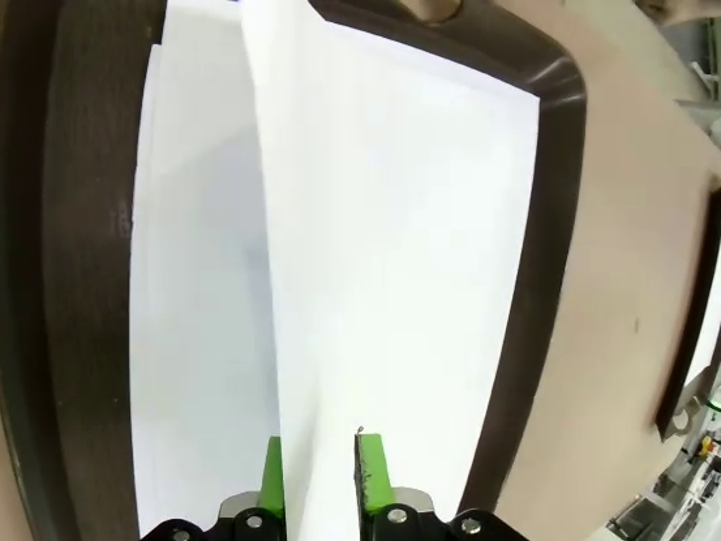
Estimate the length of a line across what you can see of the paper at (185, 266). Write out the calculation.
Real size ≈ 5.5 cm
Endpoints: (132, 268), (268, 263)
Apparent size = √((268 - 132)² + (268 - 263)²) = 136 px
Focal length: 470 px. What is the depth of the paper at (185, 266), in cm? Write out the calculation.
Depth = focal length · real size / apparent size = 470 · 5.5 / 136 = 19.0 cm
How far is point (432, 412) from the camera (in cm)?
27.0
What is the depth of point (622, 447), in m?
0.502
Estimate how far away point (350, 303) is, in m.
0.216
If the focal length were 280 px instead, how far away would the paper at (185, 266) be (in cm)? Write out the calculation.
Depth = focal length · real size / apparent size = 280 · 5.5 / 136 = 11.3 cm
